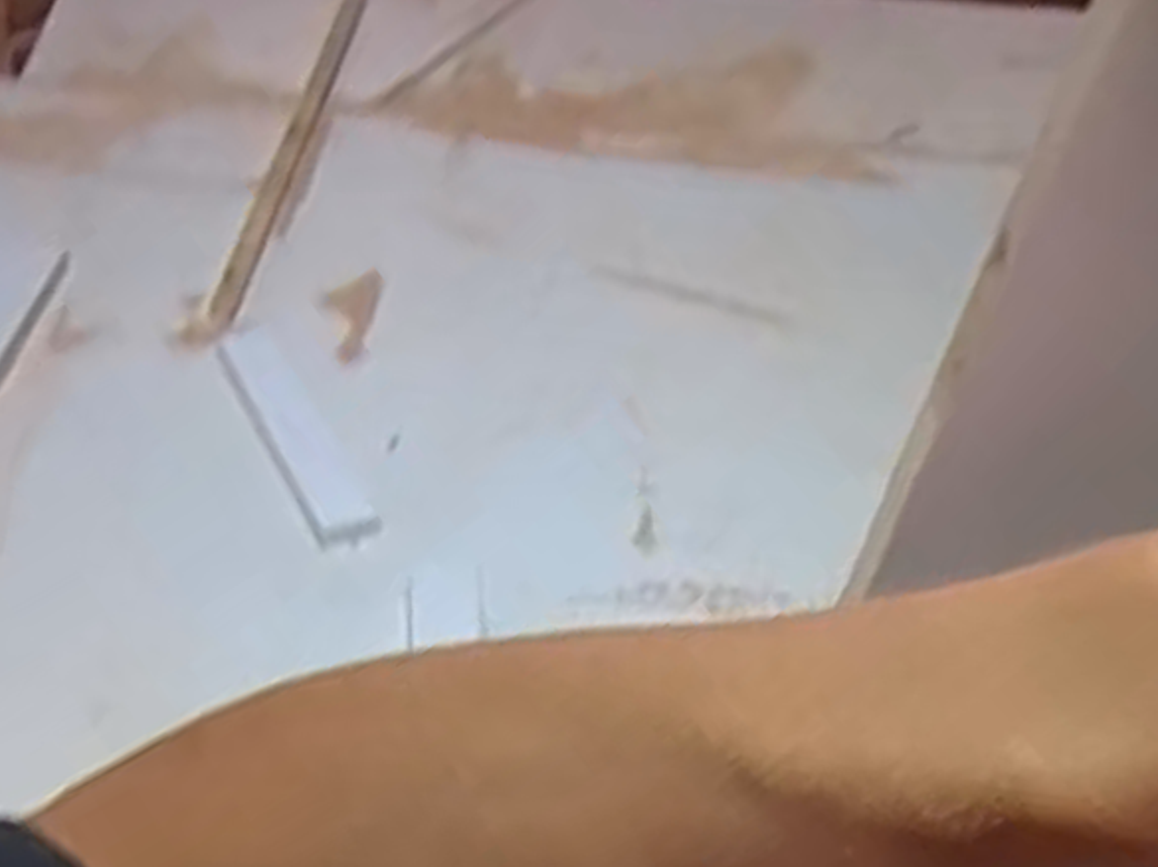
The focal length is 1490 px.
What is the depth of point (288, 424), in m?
0.993
